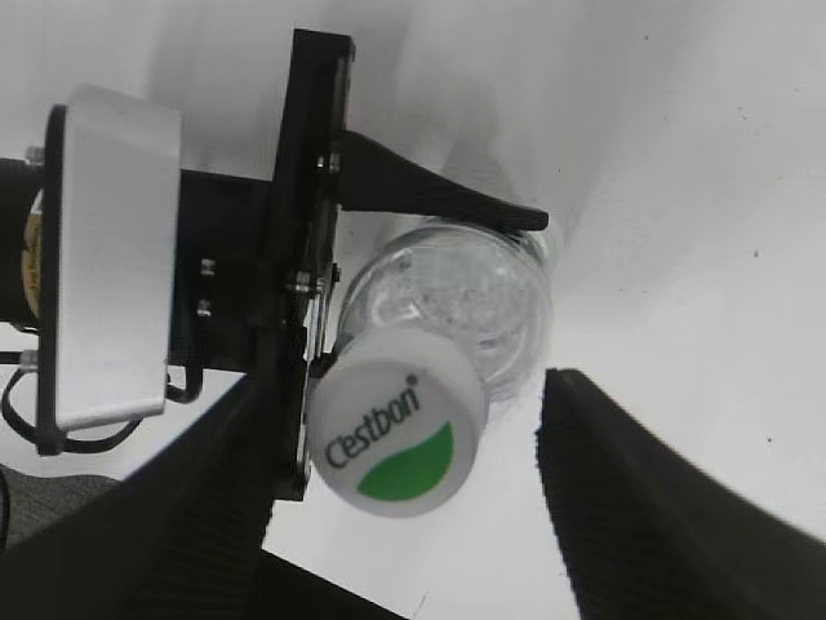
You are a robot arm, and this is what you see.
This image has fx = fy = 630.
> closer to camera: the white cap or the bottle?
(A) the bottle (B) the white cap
B
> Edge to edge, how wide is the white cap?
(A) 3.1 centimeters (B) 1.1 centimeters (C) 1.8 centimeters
A
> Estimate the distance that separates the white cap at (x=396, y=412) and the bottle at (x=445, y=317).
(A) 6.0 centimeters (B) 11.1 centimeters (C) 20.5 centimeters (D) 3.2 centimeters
A
